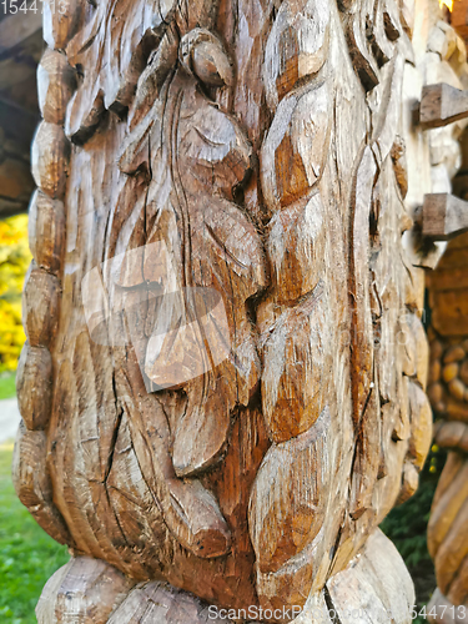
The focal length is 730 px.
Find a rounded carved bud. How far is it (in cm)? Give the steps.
Pixel: (35, 386)
Endpoints: (34, 347), (35, 429)
Apparent span = √((35 − 34)² + (429 − 347)²) = 82 px
Real span ≈ 8.5 cm
Distance = focal length × real span ÷ apparent span = 730 × 8.5 ÷ 82 = 75.7 cm
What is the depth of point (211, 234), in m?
0.64
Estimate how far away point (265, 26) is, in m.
0.64
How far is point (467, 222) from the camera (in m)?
0.90
